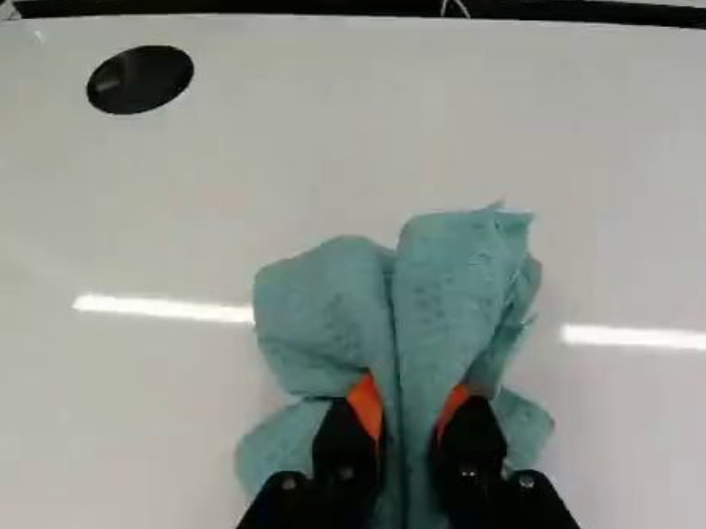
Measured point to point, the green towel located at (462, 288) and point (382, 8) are 35.7 centimetres apart.
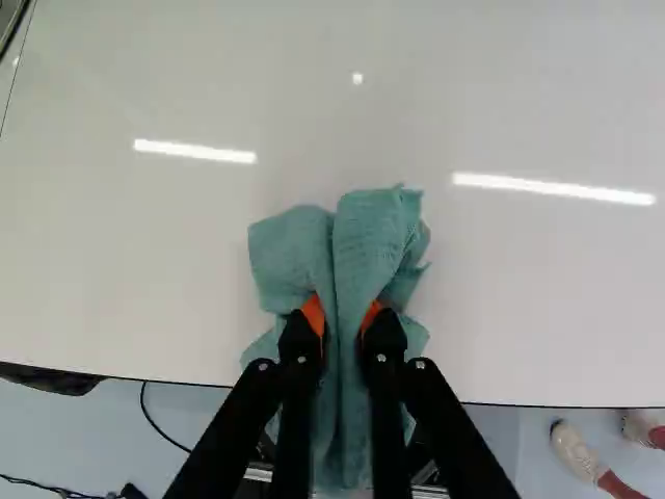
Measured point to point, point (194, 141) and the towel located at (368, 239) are 22.8 centimetres apart.
